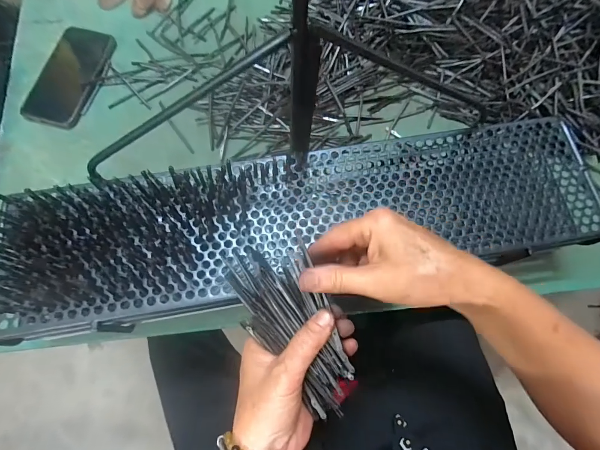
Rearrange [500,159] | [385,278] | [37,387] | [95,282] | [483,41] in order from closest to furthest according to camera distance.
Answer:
[385,278], [95,282], [500,159], [483,41], [37,387]

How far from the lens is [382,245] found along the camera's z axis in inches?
8.97

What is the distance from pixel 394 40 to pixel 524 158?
0.26m

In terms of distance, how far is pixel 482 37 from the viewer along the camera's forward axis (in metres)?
0.48

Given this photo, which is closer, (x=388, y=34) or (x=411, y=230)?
(x=411, y=230)

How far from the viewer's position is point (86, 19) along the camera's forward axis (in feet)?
1.64

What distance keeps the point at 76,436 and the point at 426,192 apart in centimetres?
107.4

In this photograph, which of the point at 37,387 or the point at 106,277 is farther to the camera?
the point at 37,387

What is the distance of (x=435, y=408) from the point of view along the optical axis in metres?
0.40

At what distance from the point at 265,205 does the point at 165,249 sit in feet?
0.35

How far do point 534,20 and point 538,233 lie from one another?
32.6cm

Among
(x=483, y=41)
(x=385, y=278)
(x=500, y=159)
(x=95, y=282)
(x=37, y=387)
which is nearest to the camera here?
(x=385, y=278)

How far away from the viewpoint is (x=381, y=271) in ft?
0.73

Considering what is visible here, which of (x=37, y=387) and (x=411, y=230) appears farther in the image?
(x=37, y=387)

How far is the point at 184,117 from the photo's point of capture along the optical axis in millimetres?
445

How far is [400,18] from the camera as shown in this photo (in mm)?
476

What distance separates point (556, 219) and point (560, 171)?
2.41 inches

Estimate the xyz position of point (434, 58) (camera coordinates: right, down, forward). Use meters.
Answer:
(0.200, -0.248, 0.475)

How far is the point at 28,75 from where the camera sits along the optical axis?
17.57 inches

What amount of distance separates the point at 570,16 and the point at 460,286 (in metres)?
0.50

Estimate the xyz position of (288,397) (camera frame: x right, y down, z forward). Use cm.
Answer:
(-0.8, 12.1, 21.6)

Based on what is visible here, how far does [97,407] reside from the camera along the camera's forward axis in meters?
0.85

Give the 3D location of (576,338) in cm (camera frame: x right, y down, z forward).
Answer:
(18.8, 7.8, 21.4)
